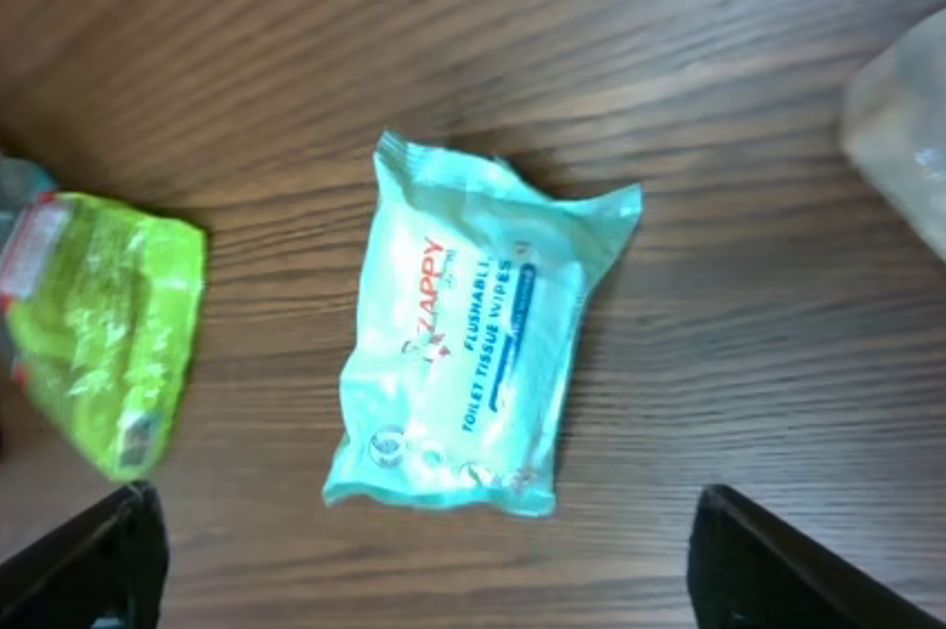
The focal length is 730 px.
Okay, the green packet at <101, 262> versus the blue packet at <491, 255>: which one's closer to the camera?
The blue packet
